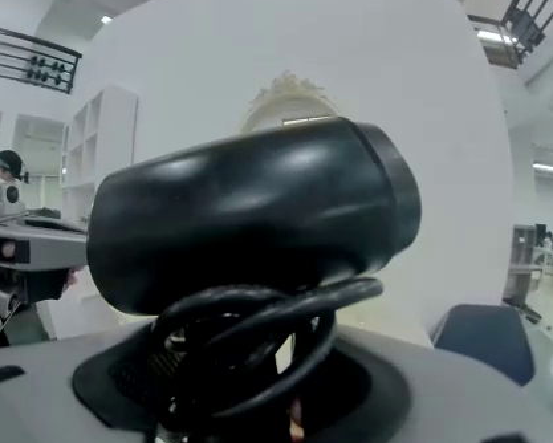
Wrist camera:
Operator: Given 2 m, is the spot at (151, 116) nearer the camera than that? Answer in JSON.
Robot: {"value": true}
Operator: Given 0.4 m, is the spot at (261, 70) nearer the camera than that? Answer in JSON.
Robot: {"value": false}
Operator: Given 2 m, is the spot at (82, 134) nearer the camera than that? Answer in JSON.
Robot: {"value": true}
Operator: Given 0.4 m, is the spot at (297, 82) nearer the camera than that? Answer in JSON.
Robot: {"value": false}
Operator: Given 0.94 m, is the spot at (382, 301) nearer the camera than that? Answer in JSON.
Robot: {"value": true}
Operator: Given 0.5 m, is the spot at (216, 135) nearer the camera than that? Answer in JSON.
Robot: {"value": false}
